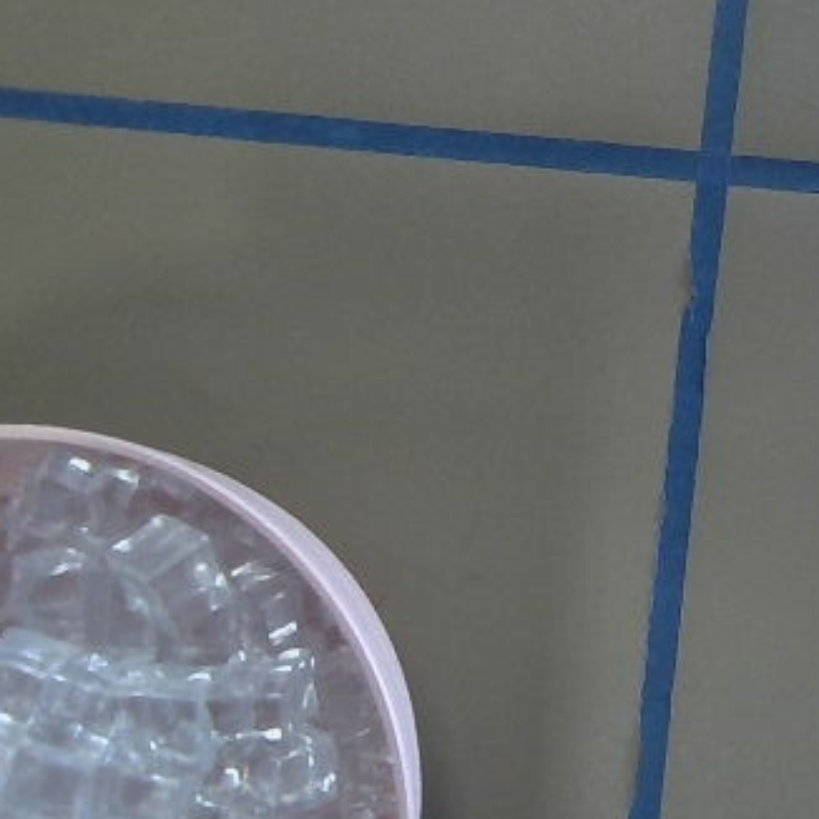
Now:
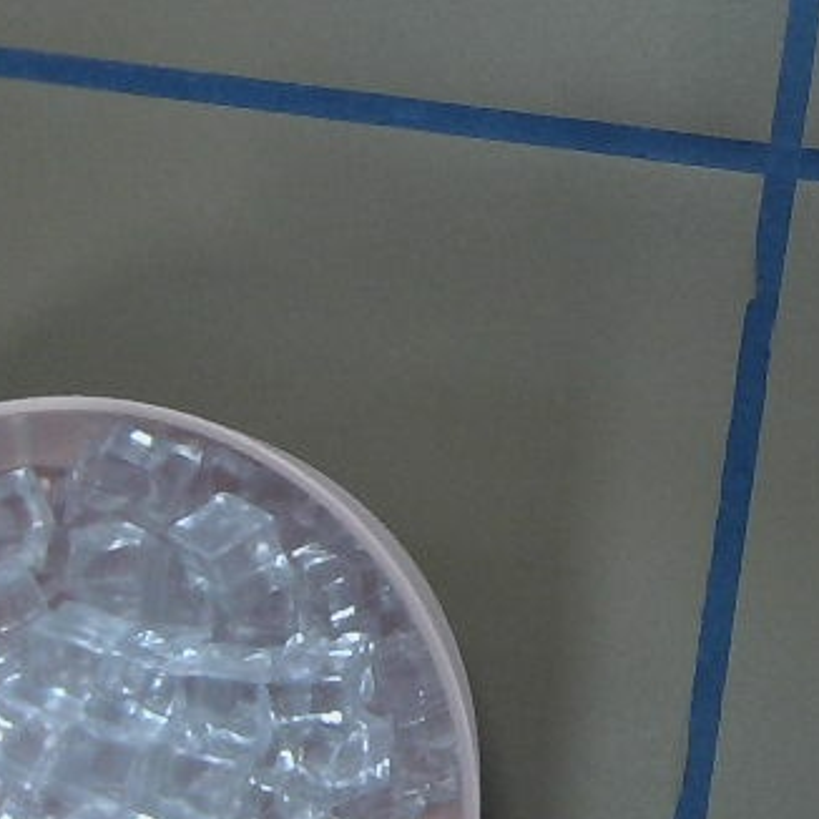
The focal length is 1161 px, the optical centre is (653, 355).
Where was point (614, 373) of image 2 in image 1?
[554, 383]
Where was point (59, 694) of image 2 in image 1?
[3, 720]
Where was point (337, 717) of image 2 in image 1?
[277, 733]
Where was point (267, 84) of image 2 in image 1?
[203, 108]
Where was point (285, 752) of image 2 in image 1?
[230, 769]
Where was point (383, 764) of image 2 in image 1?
[329, 779]
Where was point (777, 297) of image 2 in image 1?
[713, 303]
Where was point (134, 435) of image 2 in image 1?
[73, 462]
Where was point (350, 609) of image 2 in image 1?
[291, 625]
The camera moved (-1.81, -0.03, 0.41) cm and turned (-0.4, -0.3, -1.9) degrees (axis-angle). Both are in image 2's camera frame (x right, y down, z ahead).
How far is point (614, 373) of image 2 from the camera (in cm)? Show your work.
In image 1: (554, 383)
Lens distortion: small
With the camera's turn undone = (554, 383) rotated by (0.4, 0.3, 1.9) degrees = (559, 372)
Disparity in x = 559 - 614 = -55 px
Pixels from centre = 559 - 653 = -94 px
Depth = (focal length * move right - pixels from centre * move ahead) / disparity = (1161 * (-1.81) - (-94) * 0.41) / (-55) = (-2101.41 - (-38.54)) / (-55) = -2062.87 / (-55) = 37.5 cm
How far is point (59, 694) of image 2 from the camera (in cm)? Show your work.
In image 1: (3, 720)
Lens distortion: small
With the camera's turn undone = (3, 720) rotated by (0.4, 0.3, 1.9) degrees = (1, 689)
Disparity in x = 1 - 59 = -58 px
Pixels from centre = 1 - 653 = -652 px
Depth = (focal length * move right - pixels from centre * move ahead) / disparity = (1161 * (-1.81) - (-652) * 0.41) / (-58) = (-2101.41 - (-267.32)) / (-58) = -1834.09 / (-58) = 31.6 cm
